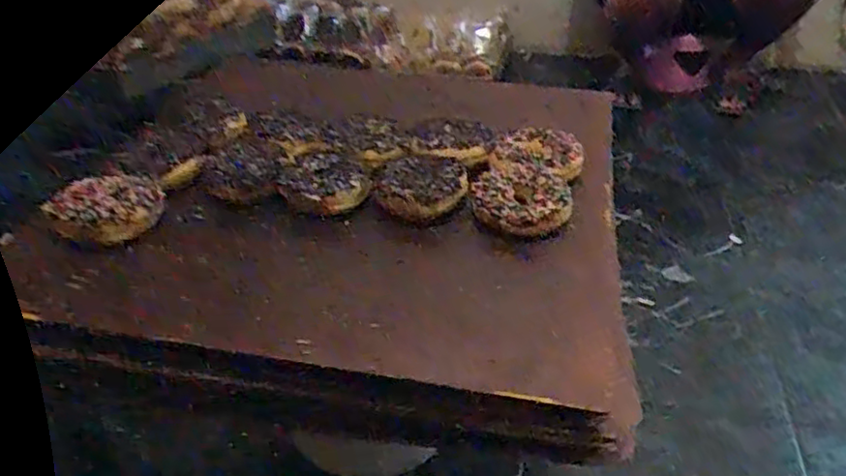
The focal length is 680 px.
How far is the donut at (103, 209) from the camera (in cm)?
69.1
